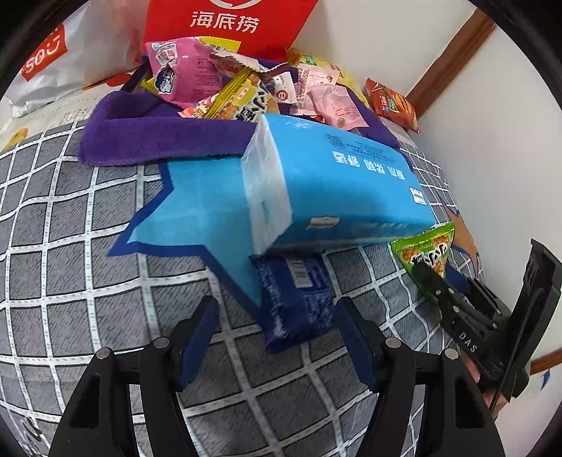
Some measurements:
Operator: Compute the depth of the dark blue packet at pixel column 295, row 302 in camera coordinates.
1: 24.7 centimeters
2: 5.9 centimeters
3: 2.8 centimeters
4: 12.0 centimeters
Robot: 4: 12.0 centimeters
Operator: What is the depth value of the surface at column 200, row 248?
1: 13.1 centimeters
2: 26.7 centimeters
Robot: 1: 13.1 centimeters
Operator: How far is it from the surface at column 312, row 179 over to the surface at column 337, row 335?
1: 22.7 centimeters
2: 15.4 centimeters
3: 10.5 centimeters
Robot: 3: 10.5 centimeters
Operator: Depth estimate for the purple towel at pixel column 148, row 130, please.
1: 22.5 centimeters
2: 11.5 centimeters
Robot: 2: 11.5 centimeters
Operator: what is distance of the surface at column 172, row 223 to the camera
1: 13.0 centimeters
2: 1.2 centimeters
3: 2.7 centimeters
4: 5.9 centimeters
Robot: 1: 13.0 centimeters
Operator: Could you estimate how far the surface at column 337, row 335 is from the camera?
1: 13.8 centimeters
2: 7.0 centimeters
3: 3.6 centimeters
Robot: 1: 13.8 centimeters
